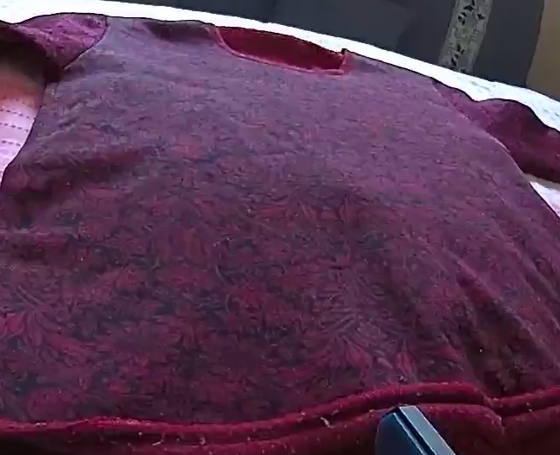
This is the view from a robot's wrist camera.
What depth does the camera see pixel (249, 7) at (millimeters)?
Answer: It's about 1392 mm away.
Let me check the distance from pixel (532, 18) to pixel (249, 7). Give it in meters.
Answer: roughly 0.901 m
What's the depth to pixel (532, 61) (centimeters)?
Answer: It's roughly 166.4 cm from the lens.
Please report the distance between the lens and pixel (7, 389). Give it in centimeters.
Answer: I'd say 16.1 cm.
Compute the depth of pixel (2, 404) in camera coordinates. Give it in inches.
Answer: 6.1 in or so.
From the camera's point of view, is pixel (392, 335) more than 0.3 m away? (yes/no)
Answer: no
